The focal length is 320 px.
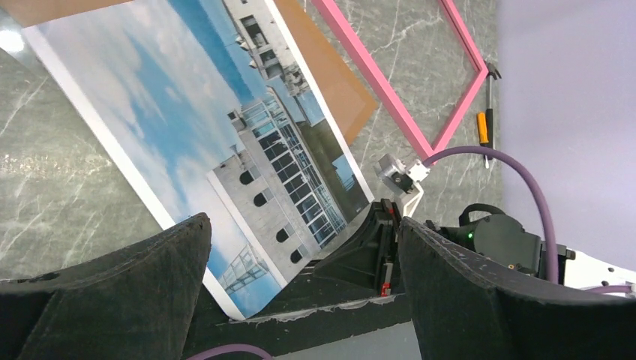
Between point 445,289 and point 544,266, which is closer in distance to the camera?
point 445,289

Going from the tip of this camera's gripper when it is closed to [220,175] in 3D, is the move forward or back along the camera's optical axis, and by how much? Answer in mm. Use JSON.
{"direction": "forward", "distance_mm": 264}

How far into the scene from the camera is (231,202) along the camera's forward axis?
421mm

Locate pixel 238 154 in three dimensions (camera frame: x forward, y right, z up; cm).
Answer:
(42.8, -10.4, 3.7)

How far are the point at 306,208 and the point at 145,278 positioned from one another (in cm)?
39.3

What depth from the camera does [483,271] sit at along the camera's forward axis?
8.5 centimetres

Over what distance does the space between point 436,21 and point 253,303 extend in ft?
2.23

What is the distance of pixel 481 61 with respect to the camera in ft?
2.51

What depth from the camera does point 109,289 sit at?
0.07 metres

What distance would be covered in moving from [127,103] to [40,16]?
4.30 inches

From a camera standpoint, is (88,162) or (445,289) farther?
(88,162)

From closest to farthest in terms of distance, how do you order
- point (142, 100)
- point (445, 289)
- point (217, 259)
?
point (445, 289)
point (142, 100)
point (217, 259)

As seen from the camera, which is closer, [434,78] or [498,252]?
[498,252]

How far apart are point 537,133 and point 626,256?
0.32 metres

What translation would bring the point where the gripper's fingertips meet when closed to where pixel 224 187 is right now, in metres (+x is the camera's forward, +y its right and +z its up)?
(0.267, -0.113, 0.011)

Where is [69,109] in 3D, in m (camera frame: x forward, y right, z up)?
(0.334, -0.258, 0.076)

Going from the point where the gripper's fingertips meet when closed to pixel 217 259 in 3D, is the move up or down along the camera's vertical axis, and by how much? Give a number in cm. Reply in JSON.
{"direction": "down", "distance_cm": 8.0}

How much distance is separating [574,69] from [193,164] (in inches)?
34.05

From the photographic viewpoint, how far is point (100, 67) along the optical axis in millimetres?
350

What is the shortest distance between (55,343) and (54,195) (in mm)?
337

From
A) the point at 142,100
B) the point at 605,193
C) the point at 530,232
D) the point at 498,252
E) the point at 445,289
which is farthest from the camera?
the point at 530,232

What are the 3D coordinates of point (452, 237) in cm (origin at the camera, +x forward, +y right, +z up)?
(36.3, 15.2, -6.2)

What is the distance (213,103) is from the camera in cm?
41.4

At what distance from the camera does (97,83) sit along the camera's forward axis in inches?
13.64

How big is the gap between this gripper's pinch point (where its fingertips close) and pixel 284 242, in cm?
32.0

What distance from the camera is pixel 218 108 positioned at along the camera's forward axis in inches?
16.44

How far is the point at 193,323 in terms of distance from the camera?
385 mm
